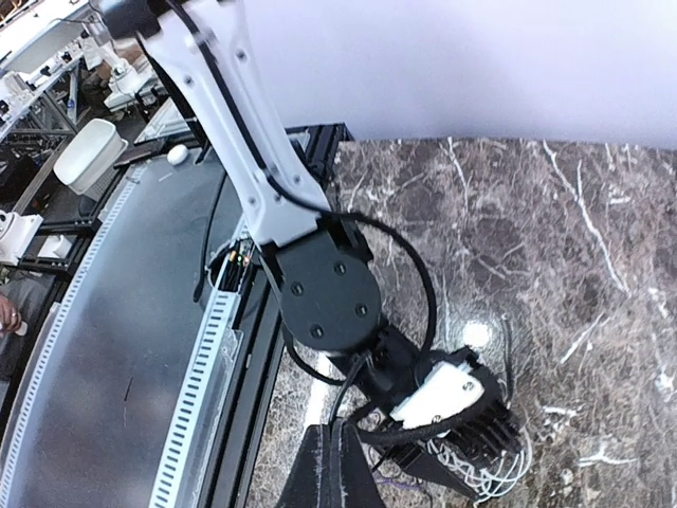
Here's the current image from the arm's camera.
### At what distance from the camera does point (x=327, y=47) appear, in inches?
20.4 inches

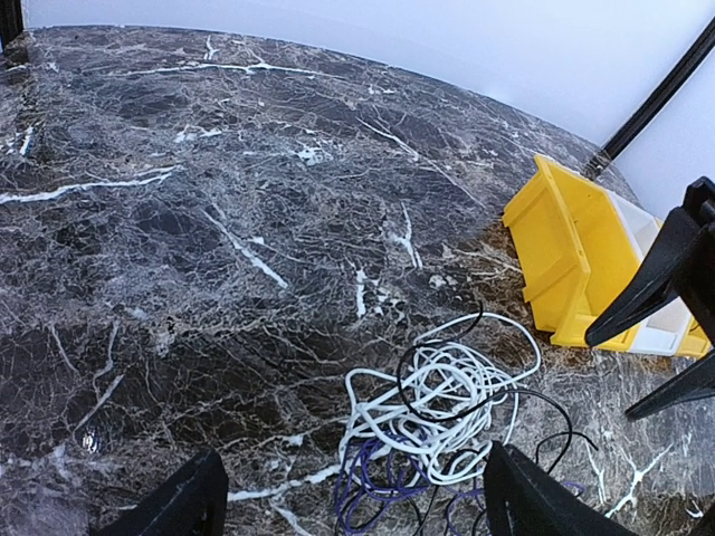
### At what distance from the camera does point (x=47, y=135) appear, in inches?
9.9 inches

